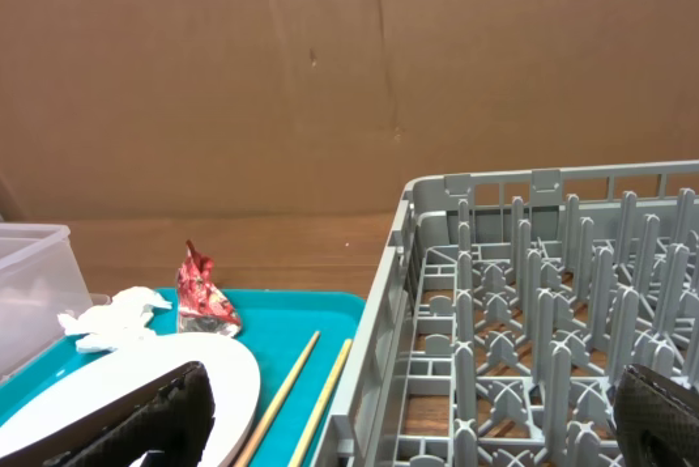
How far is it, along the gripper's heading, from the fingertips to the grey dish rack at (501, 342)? Still 7.5 inches.
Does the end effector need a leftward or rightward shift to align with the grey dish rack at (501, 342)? From what I can see, right.
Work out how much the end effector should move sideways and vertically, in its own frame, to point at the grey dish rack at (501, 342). Shift 2.7 inches right and 5.6 inches down.
